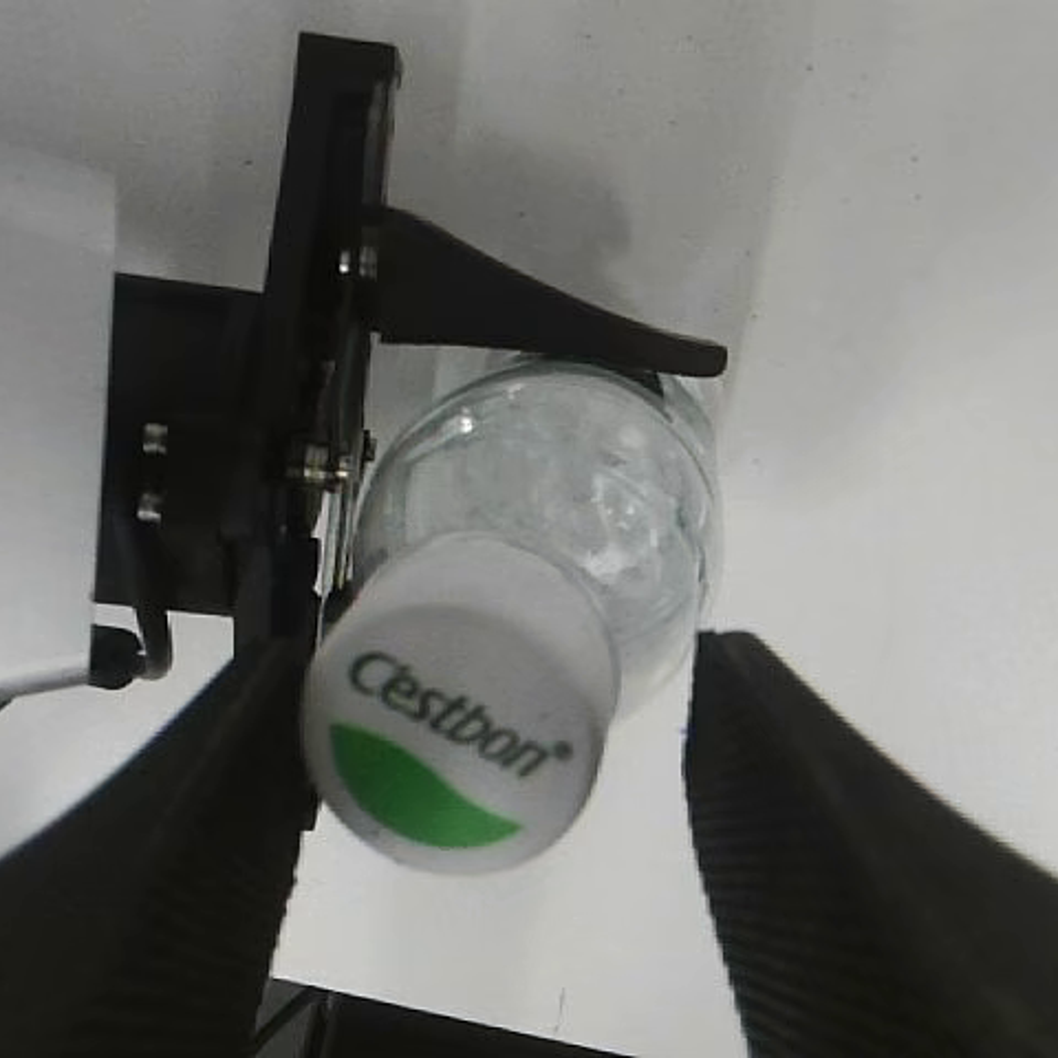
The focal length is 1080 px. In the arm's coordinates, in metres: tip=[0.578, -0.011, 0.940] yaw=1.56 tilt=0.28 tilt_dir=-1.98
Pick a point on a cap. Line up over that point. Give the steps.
Cap: at (461, 739)
Where the gripper would land: (497, 714)
Error right in the image ~ -0.001 m
Error up in the image ~ 0.005 m, ignoring height (the point only appears below the landing spot because of the viewpoint)
Image right, in the arm's axes = (cos(yaw), sin(yaw)) = (cos(1.56), sin(1.56)) = (0.011, 1.000)
Image up, in the arm's axes = (-sin(yaw), cos(yaw)) = (-1.000, 0.011)
Move = error right * image right + error up * image up = -0.001 * (0.011, 1.000) + 0.005 * (-1.000, 0.011) = (-0.005, -0.001) m
New position = tip + move = (0.578, -0.011) + (-0.005, -0.001) = (0.573, -0.012) m
Distance to move = sqrt((-0.005)**2 + (-0.001)**2) = 0.005 m
Lined up before the move (within 0.02 m)? 0.005 < 0.02, so yes
